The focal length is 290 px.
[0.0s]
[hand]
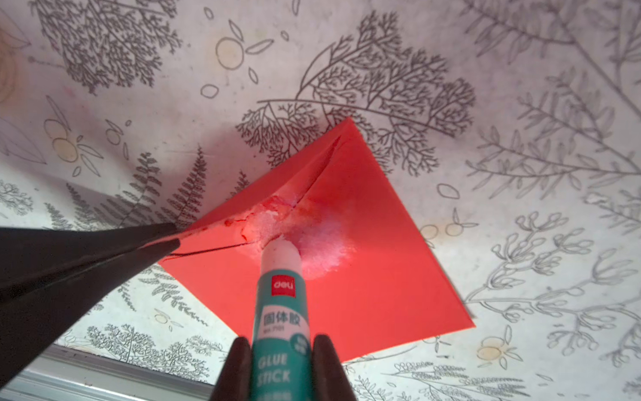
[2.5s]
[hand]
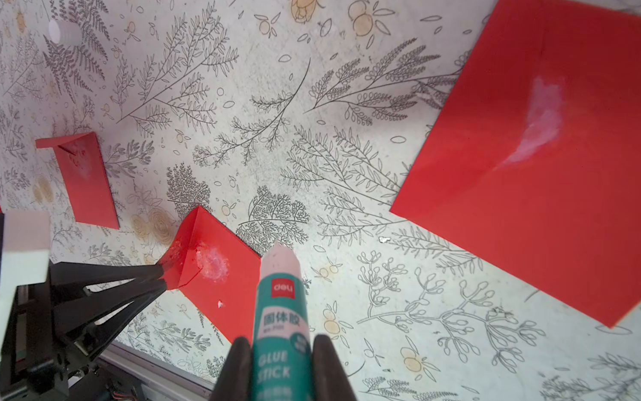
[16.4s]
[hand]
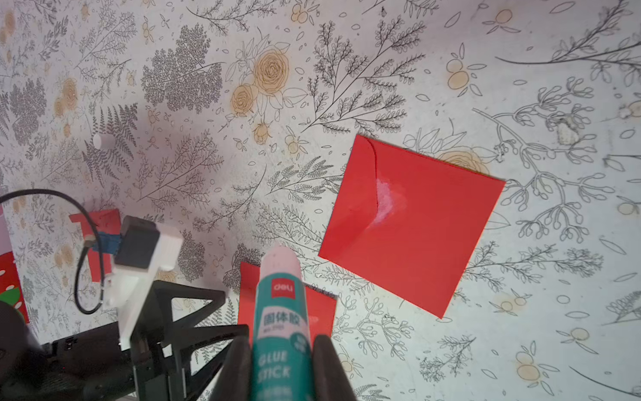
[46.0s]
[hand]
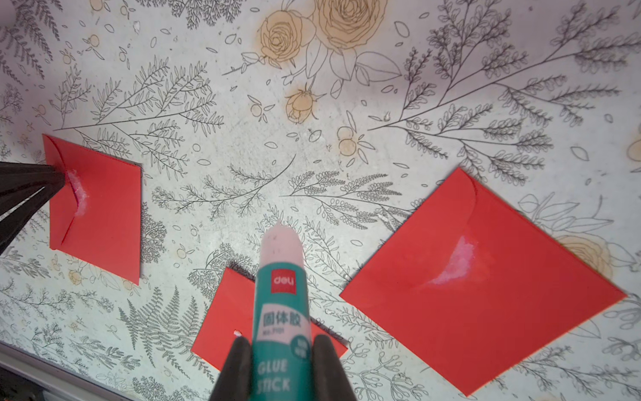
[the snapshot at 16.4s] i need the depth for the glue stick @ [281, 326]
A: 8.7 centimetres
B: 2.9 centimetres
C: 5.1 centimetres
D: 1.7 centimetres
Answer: A
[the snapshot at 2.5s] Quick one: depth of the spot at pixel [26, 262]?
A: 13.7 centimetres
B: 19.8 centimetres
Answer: A
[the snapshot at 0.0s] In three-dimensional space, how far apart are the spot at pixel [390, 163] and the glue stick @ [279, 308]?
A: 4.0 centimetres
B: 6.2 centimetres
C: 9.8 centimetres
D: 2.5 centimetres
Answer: B
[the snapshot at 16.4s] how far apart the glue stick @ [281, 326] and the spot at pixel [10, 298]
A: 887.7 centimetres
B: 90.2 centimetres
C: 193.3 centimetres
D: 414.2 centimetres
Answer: B
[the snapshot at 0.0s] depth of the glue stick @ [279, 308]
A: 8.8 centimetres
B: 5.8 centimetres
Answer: A
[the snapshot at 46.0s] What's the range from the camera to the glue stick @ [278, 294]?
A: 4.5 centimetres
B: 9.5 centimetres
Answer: B
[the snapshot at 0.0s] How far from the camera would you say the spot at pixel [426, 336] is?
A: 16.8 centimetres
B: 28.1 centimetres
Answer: A
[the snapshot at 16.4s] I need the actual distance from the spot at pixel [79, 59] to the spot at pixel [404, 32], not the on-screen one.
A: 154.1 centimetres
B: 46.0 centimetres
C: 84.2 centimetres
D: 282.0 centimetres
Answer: B
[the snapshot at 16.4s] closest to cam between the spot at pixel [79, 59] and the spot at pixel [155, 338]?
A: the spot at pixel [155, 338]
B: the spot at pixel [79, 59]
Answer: A
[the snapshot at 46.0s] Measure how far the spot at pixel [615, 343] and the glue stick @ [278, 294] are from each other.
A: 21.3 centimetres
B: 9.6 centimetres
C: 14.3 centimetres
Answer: A
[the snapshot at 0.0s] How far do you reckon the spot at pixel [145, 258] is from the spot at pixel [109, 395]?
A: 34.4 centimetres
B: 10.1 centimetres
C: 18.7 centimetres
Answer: C
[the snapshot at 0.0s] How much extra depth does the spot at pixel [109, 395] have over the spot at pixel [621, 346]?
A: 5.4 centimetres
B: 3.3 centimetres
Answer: B
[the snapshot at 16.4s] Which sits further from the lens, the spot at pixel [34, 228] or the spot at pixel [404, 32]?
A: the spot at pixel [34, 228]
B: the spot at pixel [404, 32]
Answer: A
